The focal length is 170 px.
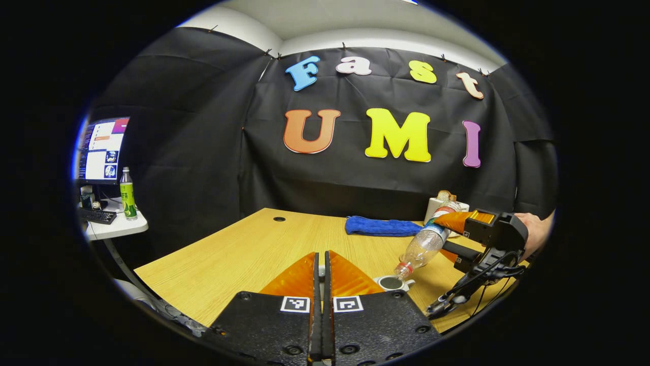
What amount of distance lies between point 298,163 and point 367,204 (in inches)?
16.15

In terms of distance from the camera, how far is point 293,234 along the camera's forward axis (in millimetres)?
517

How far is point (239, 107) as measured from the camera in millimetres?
769

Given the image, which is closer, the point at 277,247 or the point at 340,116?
the point at 277,247

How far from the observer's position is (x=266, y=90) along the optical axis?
2.741ft

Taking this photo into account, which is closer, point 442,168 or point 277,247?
point 277,247

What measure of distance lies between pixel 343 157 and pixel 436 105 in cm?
65.0

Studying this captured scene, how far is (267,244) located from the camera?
416 millimetres

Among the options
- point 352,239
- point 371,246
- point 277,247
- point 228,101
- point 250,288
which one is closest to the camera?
point 250,288

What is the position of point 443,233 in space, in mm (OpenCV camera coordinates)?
(195, 85, 202)

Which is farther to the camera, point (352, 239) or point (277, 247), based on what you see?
point (352, 239)

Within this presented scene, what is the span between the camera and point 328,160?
2.553 feet

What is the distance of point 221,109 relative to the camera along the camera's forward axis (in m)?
0.67

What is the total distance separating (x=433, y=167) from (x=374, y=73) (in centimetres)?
71.1

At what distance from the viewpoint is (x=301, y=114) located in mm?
824

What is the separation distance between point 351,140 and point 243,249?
690 mm

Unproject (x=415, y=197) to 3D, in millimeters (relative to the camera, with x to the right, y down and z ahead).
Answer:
(437, 60, 685)

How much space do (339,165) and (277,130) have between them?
42.3cm

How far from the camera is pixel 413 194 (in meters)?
0.69

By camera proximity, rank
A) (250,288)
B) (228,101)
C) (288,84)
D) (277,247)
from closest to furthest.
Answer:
(250,288)
(277,247)
(228,101)
(288,84)

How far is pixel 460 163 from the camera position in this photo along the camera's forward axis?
0.60 meters

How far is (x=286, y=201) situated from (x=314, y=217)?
0.20 metres

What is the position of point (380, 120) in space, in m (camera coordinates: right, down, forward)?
(0.287, -0.381, 0.718)
